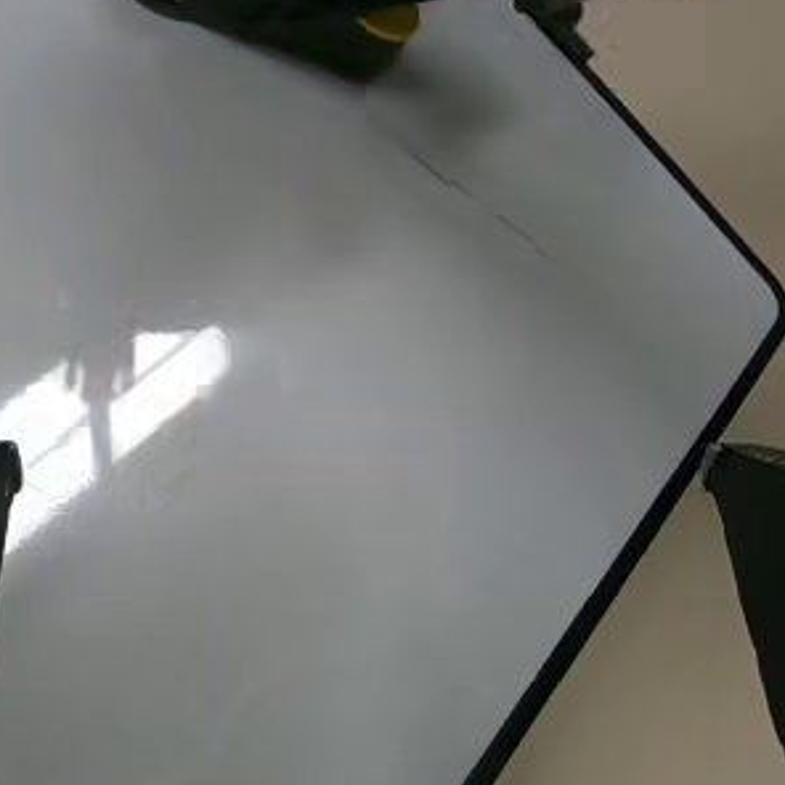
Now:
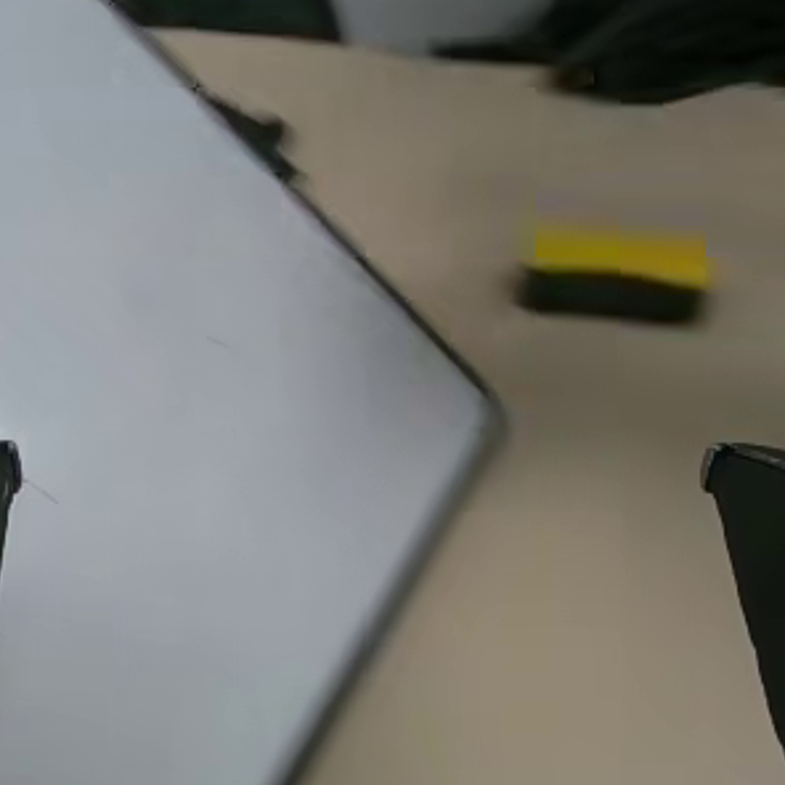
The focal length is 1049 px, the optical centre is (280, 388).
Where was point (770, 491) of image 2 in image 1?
on the gripper
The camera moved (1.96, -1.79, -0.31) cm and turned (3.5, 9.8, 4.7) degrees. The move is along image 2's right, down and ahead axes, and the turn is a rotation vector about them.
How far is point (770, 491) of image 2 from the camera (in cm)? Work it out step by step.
Same point in image 1: it moves with the camera, so can't triangulate
Estimated depth ≈ 9.3 cm
